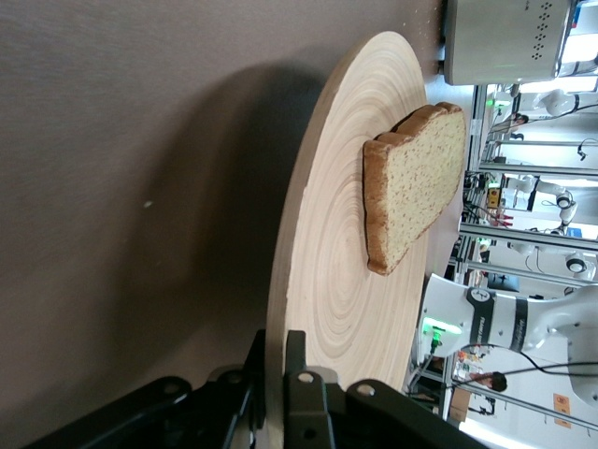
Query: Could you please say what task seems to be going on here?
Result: The robot seems to be moving or holding a wooden board that carries food.
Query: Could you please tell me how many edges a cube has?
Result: Twelve edges
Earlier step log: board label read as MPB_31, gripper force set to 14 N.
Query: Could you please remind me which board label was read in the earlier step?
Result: MPB_31
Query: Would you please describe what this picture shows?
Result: A black gripper holds the edge of a round wooden board with a slice of bread on it, above a brownish surface, with white robot arms and metal frames in the background.
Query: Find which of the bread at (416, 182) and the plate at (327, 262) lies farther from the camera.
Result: the bread
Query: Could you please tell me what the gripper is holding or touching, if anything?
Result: The gripper is holding the edge of a round, light wooden board.
